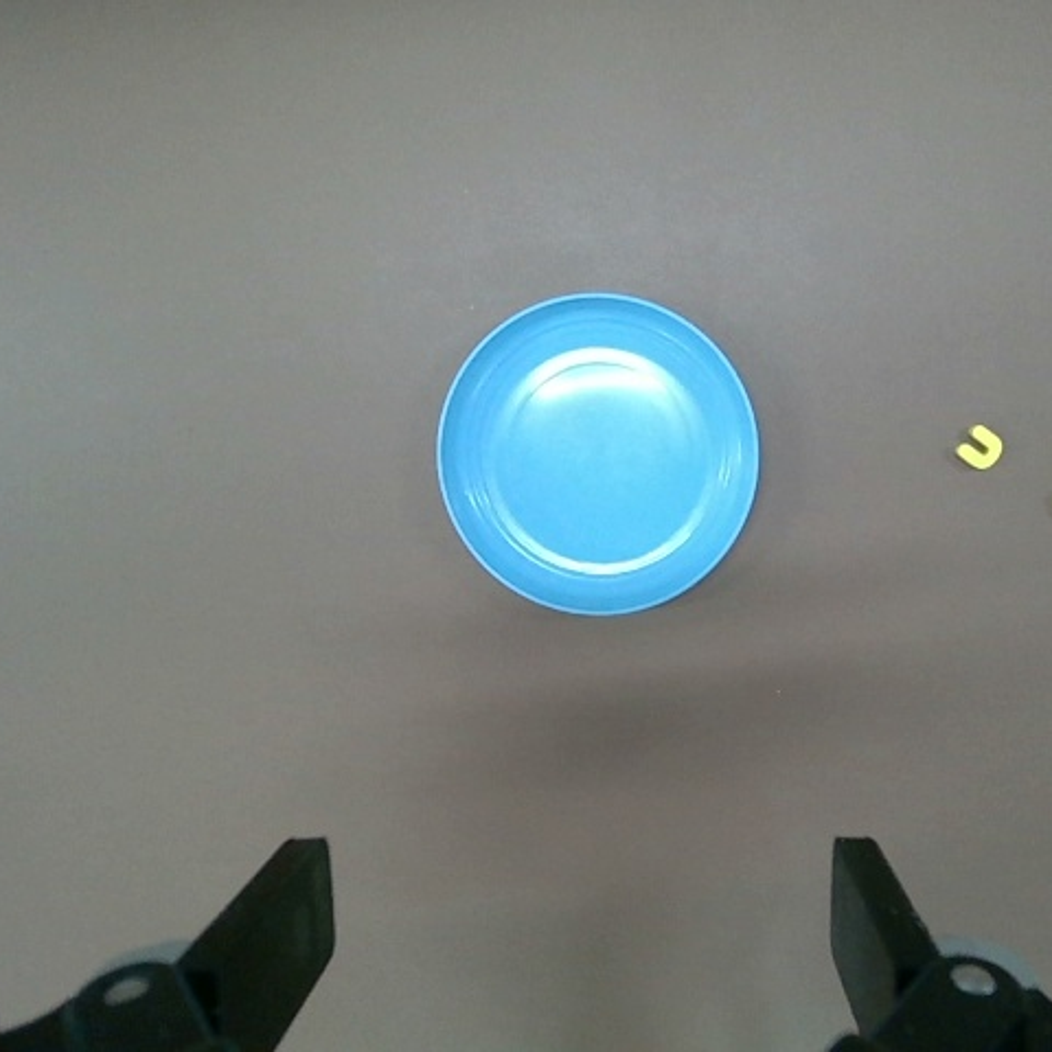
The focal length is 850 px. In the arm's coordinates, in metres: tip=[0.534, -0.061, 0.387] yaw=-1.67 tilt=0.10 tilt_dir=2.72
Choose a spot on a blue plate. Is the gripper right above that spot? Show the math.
Blue plate: at (599, 432)
Spot straight below the gripper: (641, 523)
Error right in the image ≈ -0.025 m
Error up in the image ≈ 0.058 m
Image right, in the arm's axes = (cos(yaw), sin(yaw)) = (cos(-1.67), sin(-1.67)) = (-0.099, -0.995)
Image up, in the arm's axes = (-sin(yaw), cos(yaw)) = (0.995, -0.099)
Move = error right × image right + error up × image up = -0.025 × (-0.099, -0.995) + 0.058 × (0.995, -0.099) = (0.060, 0.019) m
Goal = tip + move = (0.534, -0.061) + (0.060, 0.019) = (0.594, -0.042) m
Distance to move = √(0.060² + 0.019²) = 0.063 m
Lined up (within 0.02 m)? 0.063 ≥ 0.02, so no
